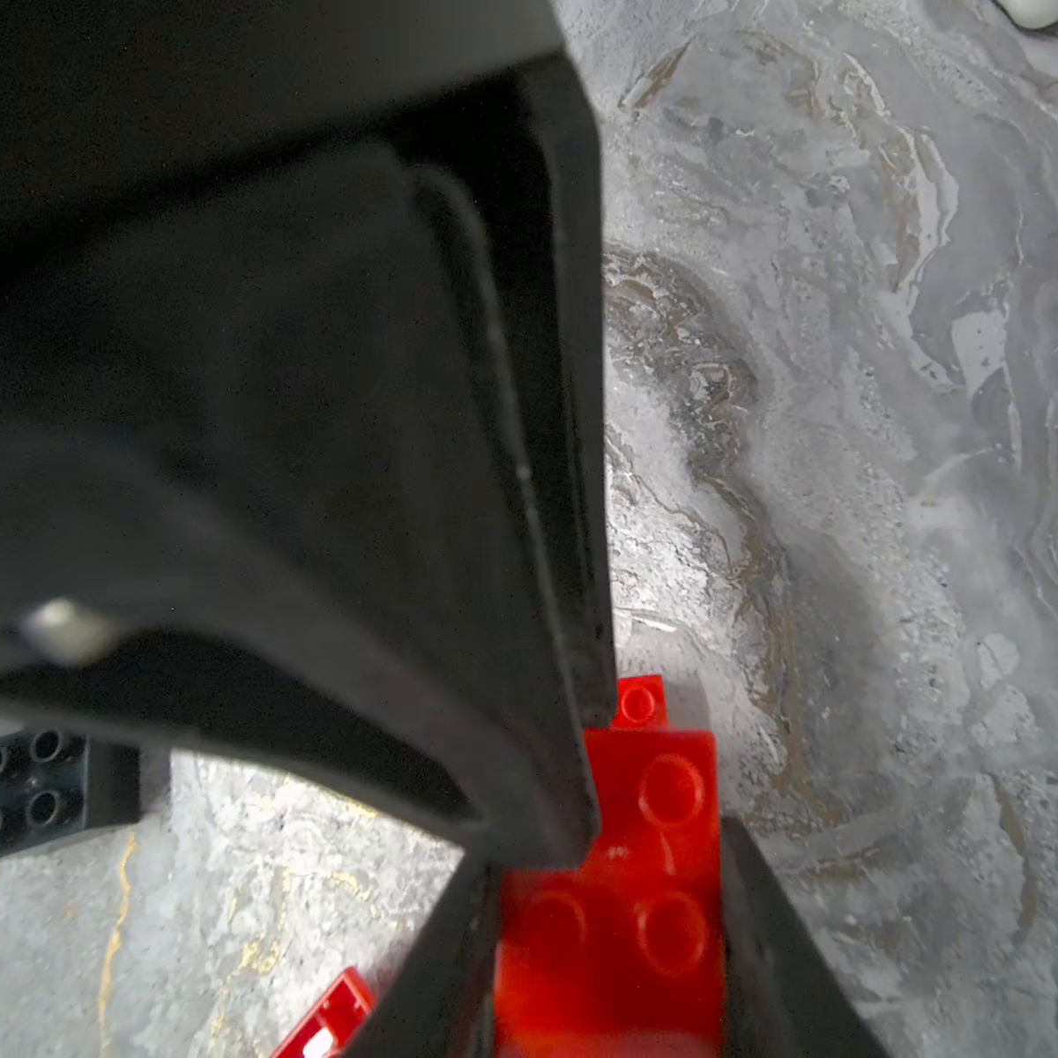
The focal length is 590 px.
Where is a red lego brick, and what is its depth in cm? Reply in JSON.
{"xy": [609, 960], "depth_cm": 8.0}
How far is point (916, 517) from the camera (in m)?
0.198
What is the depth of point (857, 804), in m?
0.171
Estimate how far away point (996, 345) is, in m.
0.217
